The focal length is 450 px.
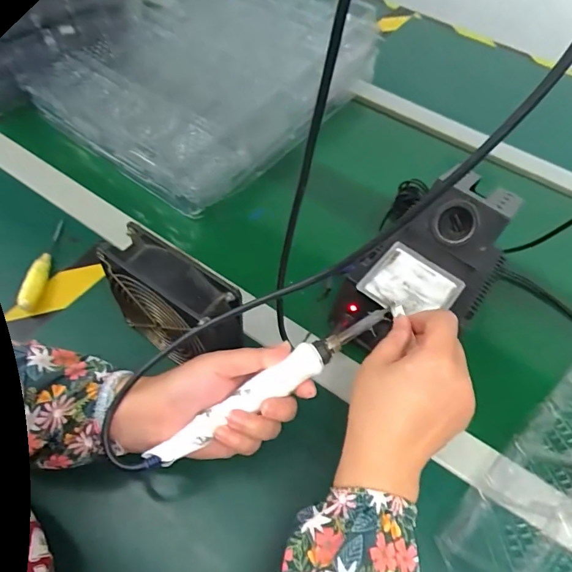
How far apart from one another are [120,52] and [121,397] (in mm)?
564

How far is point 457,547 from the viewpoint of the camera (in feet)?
1.129

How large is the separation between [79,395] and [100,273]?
0.623 feet

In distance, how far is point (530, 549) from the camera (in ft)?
1.028

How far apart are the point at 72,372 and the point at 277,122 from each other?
0.425m

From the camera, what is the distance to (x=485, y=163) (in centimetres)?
64.9

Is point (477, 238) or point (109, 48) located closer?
point (477, 238)

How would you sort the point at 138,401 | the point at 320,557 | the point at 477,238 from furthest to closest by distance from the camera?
1. the point at 477,238
2. the point at 138,401
3. the point at 320,557

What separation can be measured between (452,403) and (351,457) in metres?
0.073

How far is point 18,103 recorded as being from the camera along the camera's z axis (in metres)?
0.620

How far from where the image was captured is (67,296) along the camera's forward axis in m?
0.469

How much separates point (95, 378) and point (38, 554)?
0.114 m

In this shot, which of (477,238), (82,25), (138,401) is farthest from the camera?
(82,25)

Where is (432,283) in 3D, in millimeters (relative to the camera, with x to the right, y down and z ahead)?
(129, -2, 393)

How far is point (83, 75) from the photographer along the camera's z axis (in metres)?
0.633

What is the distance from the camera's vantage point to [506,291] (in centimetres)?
77.6

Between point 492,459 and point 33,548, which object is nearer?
point 33,548

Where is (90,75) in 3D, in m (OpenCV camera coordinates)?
(-0.278, -0.299, 0.633)

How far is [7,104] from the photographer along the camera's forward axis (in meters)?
0.622

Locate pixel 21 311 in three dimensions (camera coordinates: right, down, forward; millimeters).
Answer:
(-271, 26, 457)

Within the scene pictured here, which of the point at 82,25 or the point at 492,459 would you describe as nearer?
the point at 492,459

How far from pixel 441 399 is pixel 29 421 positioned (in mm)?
284

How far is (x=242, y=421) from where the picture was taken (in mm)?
307
